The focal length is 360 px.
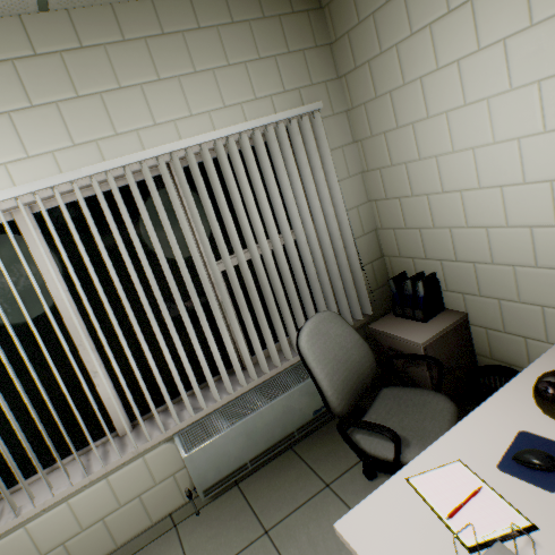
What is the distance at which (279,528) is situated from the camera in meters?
2.35

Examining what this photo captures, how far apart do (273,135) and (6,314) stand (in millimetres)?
2045

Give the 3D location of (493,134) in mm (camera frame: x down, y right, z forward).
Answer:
(-807, 1195, 2123)

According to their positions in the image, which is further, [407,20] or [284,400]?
[284,400]

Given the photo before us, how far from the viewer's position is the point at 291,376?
2846 millimetres

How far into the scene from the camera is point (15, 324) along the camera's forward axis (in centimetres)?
210

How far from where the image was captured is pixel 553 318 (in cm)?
229

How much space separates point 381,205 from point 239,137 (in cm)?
132

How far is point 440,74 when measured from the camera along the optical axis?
222 centimetres

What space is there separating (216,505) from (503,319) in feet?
7.78

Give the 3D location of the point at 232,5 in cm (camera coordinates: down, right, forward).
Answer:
(-183, -31, 236)

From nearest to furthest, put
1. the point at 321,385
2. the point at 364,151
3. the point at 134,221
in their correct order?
the point at 321,385 → the point at 134,221 → the point at 364,151

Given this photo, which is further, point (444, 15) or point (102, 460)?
point (102, 460)

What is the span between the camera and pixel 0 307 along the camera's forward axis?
187cm

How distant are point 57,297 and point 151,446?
1179 mm

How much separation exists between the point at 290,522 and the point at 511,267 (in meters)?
2.11

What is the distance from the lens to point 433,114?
2.36m

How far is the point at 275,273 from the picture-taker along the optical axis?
2.58 meters

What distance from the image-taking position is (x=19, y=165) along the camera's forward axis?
188 centimetres

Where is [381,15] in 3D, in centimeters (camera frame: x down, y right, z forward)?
(-170, 66, 236)

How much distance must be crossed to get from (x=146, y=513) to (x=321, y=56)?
353 centimetres

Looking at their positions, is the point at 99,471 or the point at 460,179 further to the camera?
the point at 460,179

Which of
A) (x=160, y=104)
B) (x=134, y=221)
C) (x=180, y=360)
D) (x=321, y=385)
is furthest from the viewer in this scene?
(x=180, y=360)
